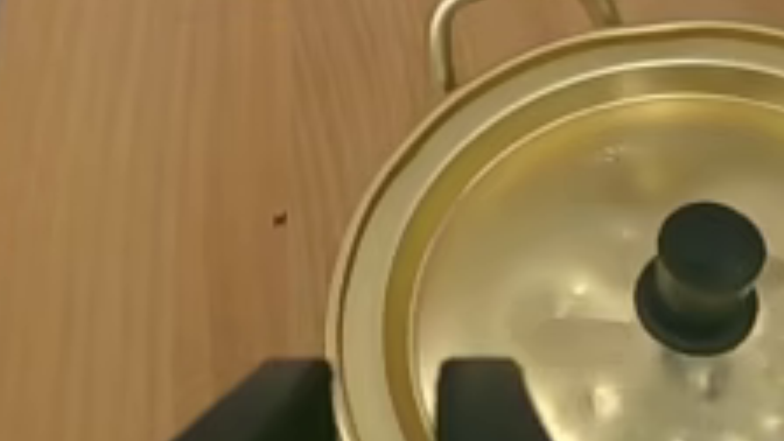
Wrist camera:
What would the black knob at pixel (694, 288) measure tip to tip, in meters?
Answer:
0.033 meters
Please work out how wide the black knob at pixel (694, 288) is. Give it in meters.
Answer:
0.024 meters
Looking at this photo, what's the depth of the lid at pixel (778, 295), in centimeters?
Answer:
31.2 centimeters
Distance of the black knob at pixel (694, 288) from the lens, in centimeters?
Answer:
28.7 centimeters
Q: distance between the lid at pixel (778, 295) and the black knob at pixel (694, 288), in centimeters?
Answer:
3.4 centimeters
